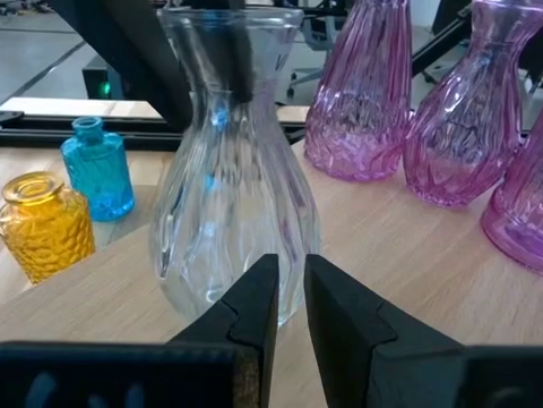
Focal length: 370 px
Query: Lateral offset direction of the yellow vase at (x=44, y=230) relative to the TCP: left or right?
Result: left
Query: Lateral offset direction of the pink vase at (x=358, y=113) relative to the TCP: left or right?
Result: right
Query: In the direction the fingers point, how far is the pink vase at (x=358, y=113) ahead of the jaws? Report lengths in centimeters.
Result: roughly 13.2 cm
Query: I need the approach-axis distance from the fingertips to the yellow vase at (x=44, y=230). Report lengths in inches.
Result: roughly 7.0 in
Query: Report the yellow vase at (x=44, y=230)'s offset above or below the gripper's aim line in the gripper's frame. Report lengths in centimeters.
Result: 6.5 cm down
